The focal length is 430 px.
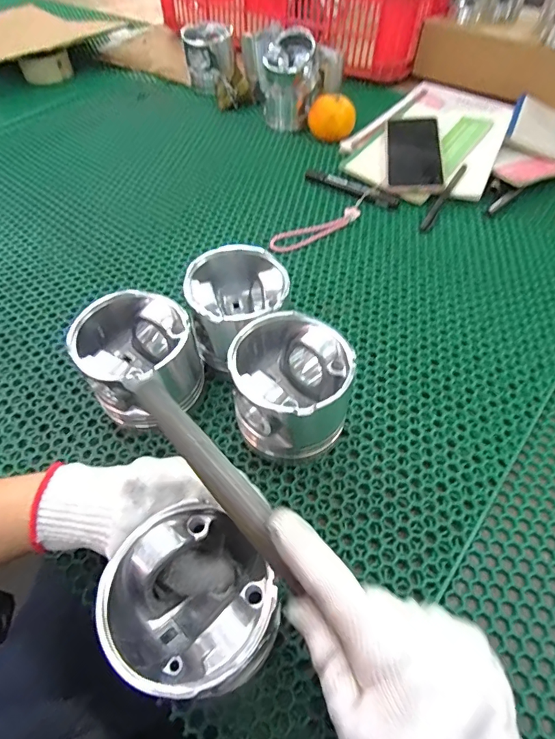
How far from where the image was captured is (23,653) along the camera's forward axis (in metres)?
0.436

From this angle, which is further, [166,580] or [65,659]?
[65,659]

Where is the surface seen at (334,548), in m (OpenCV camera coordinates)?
(0.043, 0.135, 0.323)

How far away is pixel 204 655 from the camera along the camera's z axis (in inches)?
8.46

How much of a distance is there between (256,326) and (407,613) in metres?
0.217

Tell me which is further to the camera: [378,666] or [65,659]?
[65,659]

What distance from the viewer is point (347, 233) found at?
0.551m

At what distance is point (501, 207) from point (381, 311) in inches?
10.32

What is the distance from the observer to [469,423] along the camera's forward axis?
1.265ft

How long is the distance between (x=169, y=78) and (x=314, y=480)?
2.947 ft

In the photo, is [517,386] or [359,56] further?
[359,56]

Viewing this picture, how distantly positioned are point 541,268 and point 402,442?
306mm

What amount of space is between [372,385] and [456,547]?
0.155 m

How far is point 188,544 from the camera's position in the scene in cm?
25.3

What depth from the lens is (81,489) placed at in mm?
270

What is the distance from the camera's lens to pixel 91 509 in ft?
0.857

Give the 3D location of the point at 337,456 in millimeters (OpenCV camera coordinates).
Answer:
(52, 75, 366)

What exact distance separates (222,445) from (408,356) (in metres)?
0.206

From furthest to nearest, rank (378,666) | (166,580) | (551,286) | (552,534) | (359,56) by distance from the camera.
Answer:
(359,56)
(551,286)
(552,534)
(166,580)
(378,666)

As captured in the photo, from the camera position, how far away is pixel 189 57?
789 millimetres

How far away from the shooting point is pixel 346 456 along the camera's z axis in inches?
14.43

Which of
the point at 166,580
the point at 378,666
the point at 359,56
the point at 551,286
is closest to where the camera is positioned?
the point at 378,666

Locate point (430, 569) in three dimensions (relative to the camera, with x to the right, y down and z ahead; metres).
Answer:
(0.112, 0.146, 0.313)
